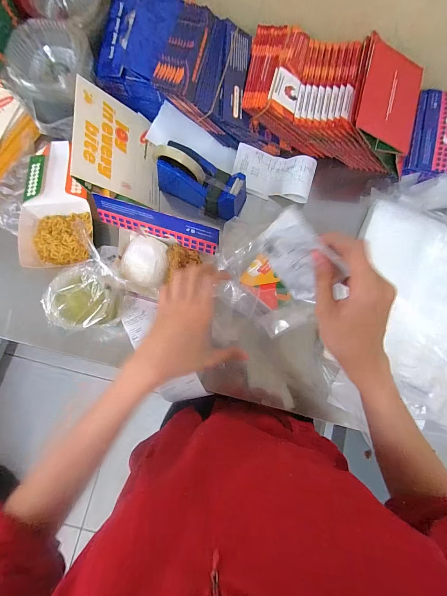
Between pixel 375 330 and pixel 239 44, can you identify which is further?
pixel 239 44

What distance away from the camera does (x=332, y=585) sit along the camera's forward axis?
162mm

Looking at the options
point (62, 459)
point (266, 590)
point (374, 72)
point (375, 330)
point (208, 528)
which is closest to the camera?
point (266, 590)

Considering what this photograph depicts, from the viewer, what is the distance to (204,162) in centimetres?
49.5

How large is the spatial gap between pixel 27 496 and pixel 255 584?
22.7 centimetres

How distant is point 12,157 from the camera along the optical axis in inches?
20.98

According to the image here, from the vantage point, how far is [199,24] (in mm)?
485

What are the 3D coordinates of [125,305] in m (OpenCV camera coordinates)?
(-0.177, 0.014, 0.511)

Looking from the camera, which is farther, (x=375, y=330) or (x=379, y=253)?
(x=379, y=253)

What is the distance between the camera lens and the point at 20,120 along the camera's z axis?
0.521m

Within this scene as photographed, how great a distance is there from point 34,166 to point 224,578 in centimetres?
62.8

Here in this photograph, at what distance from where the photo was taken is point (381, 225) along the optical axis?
1.645 ft

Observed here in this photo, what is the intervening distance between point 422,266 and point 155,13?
2.054ft

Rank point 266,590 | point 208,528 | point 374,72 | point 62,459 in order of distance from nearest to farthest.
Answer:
point 266,590 → point 208,528 → point 62,459 → point 374,72

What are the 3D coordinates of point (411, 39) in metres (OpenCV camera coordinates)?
(0.344, -0.471, 0.518)

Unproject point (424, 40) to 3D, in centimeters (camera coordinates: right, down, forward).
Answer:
(36.2, -46.4, 51.3)

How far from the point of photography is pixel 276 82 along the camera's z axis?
1.609 feet

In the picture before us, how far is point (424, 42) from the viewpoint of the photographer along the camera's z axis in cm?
51.5

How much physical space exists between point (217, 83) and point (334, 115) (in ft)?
0.678

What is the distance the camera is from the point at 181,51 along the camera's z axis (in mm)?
479

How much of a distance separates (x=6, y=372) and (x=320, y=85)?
1.588m

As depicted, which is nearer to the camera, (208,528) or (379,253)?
(208,528)

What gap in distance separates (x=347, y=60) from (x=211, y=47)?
24.1 cm
